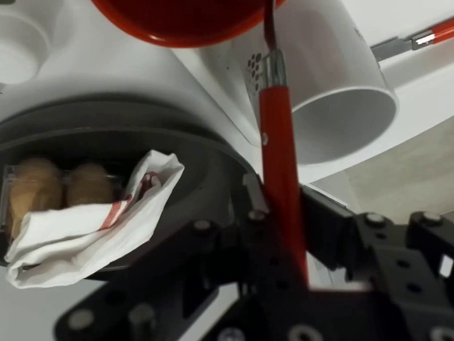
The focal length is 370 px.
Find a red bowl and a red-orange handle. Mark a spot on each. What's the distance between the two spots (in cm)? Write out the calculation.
Red bowl: at (177, 10), depth ≈ 16.9 cm
Red-orange handle: at (279, 154), depth ≈ 15.0 cm
Gap across the image ≈ 7.8 cm
Depth gap = 16.9 − 15.0 = 1.9 cm
Distance = √(gap across the image² + depth gap²) = √(7.8² + 1.9²) = 8.0 cm
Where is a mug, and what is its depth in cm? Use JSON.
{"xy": [345, 102], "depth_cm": 25.5}
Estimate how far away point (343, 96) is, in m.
0.26
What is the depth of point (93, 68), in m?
0.28
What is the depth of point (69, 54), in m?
0.27
